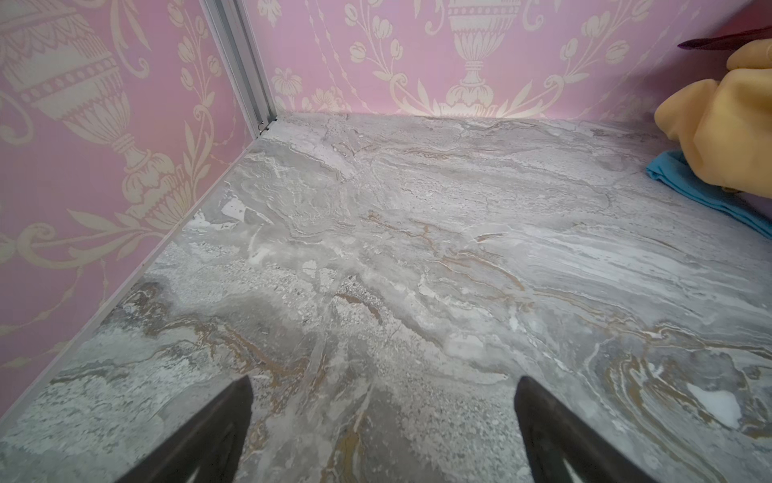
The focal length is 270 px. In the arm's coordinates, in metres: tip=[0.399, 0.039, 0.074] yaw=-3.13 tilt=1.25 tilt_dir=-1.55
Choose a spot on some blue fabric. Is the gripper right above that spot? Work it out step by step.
Blue fabric: pixel (668, 168)
Spot straight below the gripper: (384, 437)
Gap right in the image ≈ 0.273 m
Gap up in the image ≈ 0.190 m
Image right, in the arm's axes = (cos(yaw), sin(yaw)) = (cos(-3.13), sin(-3.13)) = (-1.000, -0.012)
Image up, in the arm's axes = (-sin(yaw), cos(yaw)) = (0.012, -1.000)
Move = gap right * image right + gap up * image up = 0.273 * (-1.000, -0.012) + 0.190 * (0.012, -1.000) = (-0.271, -0.193) m
Goal = tip + move = (0.399, 0.039) + (-0.271, -0.193) = (0.128, -0.154) m
Distance to move = sqrt((-0.271)^2 + (-0.193)^2) = 0.333 m
Lined up (within 0.02 m)? 0.333 >= 0.02, so no
